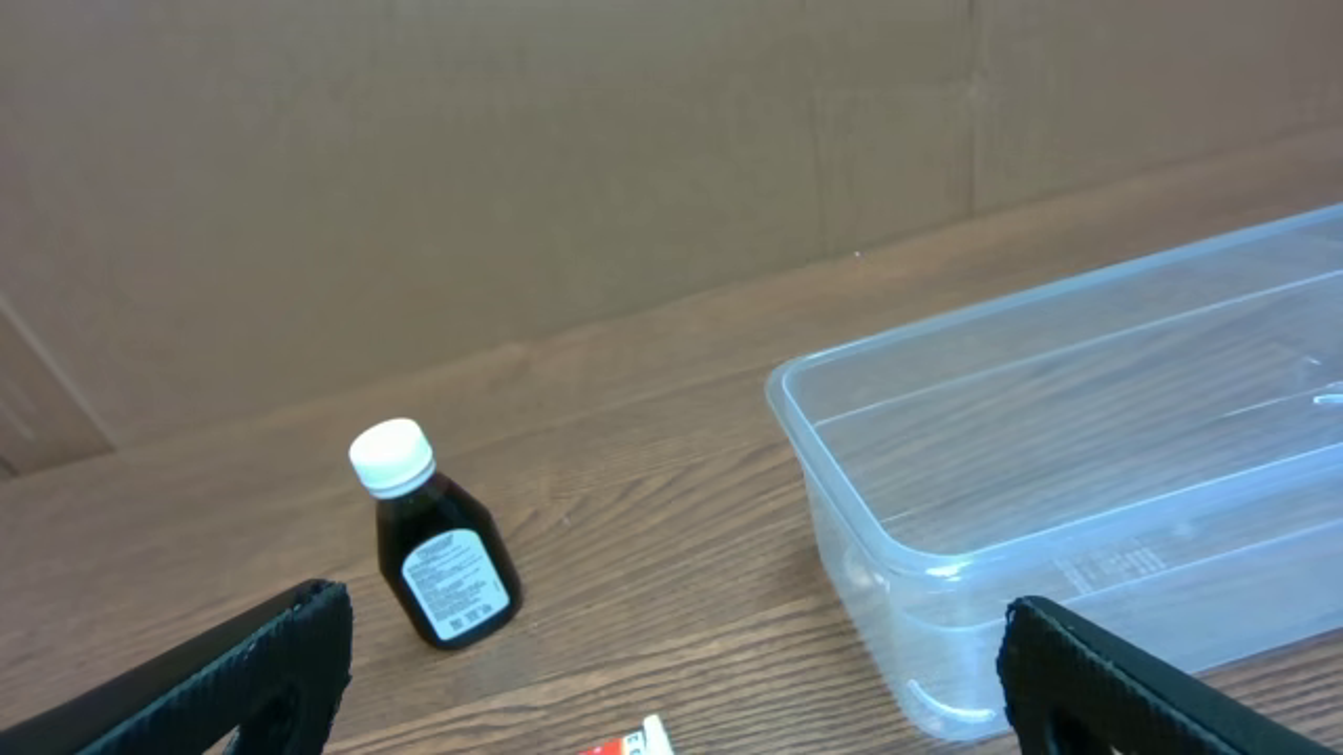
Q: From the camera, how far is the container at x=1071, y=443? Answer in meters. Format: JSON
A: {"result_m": 0.35}
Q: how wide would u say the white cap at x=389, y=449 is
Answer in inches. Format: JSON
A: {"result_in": 1}
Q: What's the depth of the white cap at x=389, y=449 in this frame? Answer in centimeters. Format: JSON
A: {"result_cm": 28}
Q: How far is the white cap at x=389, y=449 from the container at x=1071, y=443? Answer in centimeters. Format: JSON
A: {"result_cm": 33}
